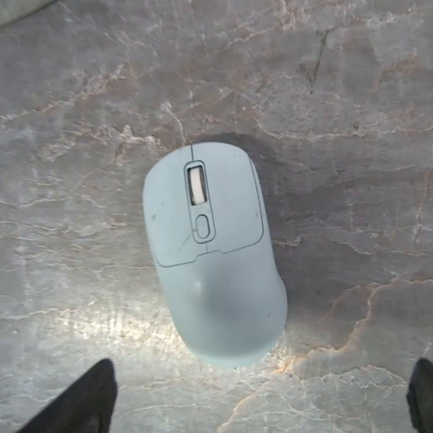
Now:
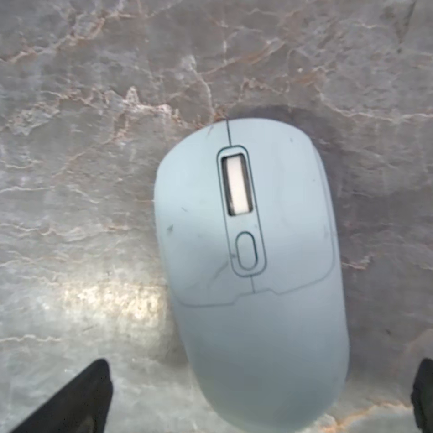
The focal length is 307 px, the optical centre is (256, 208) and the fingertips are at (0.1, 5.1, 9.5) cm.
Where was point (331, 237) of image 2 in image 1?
[261, 216]
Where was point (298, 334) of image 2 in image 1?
[239, 282]
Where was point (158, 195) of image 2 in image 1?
[145, 196]
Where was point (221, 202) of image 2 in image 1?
[186, 197]
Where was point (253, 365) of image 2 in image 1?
[209, 305]
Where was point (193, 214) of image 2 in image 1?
[168, 206]
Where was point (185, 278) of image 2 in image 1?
[163, 248]
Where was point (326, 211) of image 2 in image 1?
[257, 199]
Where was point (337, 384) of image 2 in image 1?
[276, 322]
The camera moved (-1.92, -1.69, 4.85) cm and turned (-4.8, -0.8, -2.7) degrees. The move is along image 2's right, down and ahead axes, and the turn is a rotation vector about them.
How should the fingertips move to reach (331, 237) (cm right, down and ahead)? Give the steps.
In image 1: (261, 216)
Lens distortion: small
With the camera's turn undone = (261, 216) rotated by (4.8, 0.8, 2.7) degrees = (266, 191)
Disparity in x = 266 − 331 = -65 px
Pixels from centre = 266 − 256 = 10 px
Depth = (focal length × move right − pixels from centre × move ahead) / disparity = (307 × (-1.92) − 10 × 4.85) / (-65) = (-589.44 − 48.5) / (-65) = -637.94 / (-65) = 9.8 cm
Right of the camera = (x − centre x) × depth / focal length = (331 − 256) × 9.8 / 307 = 2.4 cm
Down from the camera = (y − centre y) × depth / focal length = (237 − 208) × 9.8 / 307 = 0.9 cm
Offset = (right, down, depth) − fingertips = (2.4, 0.9, 9.8) − (0.1, 5.1, 9.5) = (2.3, -4.2, 0.3) cm
Is that point where the fingertips would close? no
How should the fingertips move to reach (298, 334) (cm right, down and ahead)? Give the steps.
In image 1: (239, 282)
Lens distortion: small
With the camera's turn undone = (239, 282) rotated by (4.8, 0.8, 2.7) degrees = (241, 254)
Disparity in y = 254 − 334 = -80 px
Pixels from centre = 254 − 208 = 46 px
Depth = (focal length × move down − pixels from centre × move ahead) / disparity = (307 × (-1.69) − 46 × 4.85) / (-80) = (-518.83 − 223.1) / (-80) = -741.93 / (-80) = 9.3 cm
Right of the camera ≈ 1.3 cm
Down from the camera ≈ 3.5 cm
Offset = (right, down, depth) − fingertips = (1.3, 3.5, 9.3) − (0.1, 5.1, 9.5) = (1.2, -1.6, -0.2) cm
Is that point where the fingertips would close? maybe
